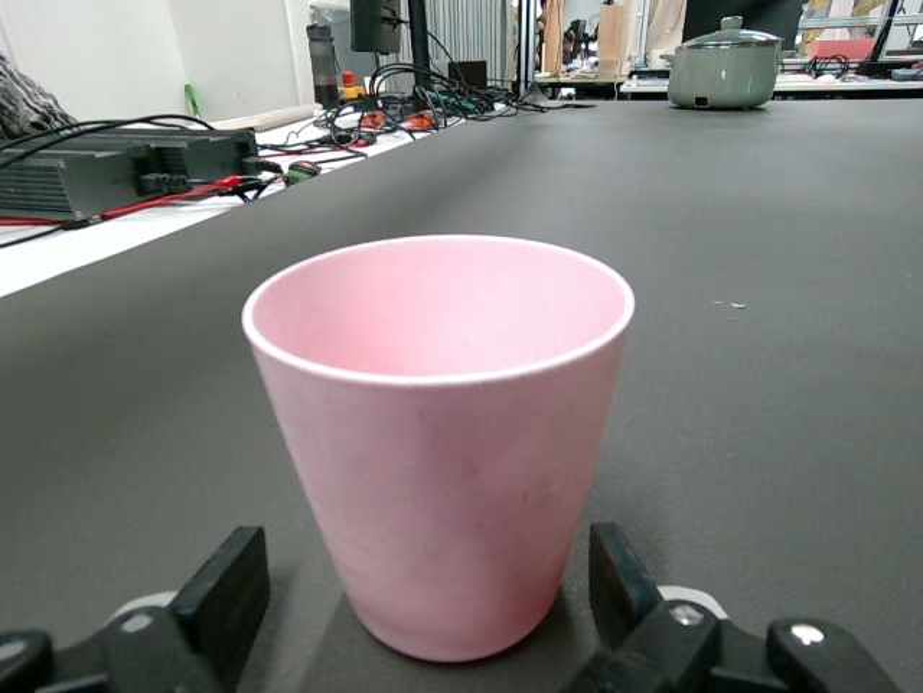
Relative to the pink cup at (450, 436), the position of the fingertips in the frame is lower.
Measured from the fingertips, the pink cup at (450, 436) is 9cm away.
